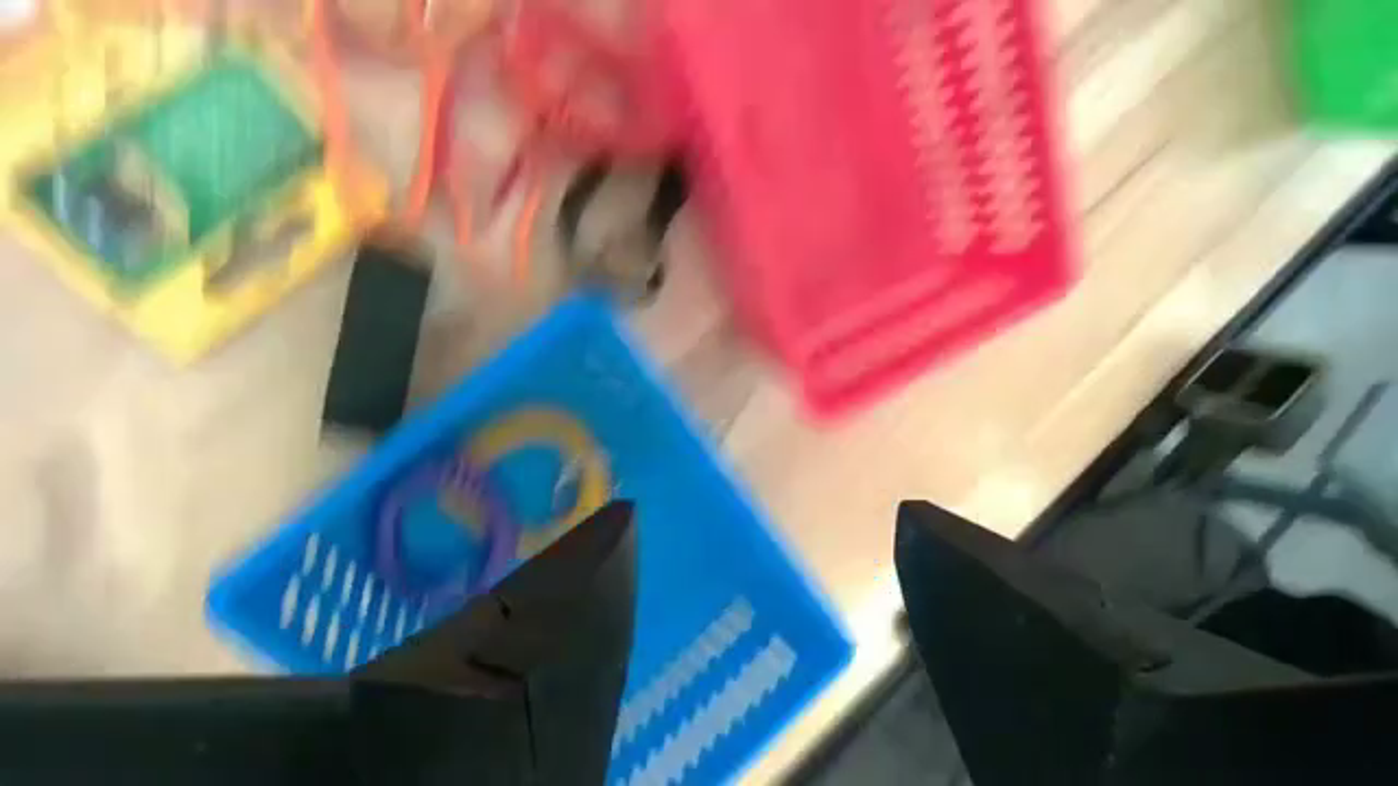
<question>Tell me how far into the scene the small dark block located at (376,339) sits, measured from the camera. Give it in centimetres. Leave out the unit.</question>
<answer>19.1</answer>
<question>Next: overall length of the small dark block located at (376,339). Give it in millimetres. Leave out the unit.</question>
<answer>54</answer>
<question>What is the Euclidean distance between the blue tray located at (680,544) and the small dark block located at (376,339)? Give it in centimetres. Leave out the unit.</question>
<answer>12.9</answer>
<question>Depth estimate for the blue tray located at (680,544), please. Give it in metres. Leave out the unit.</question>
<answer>0.264</answer>
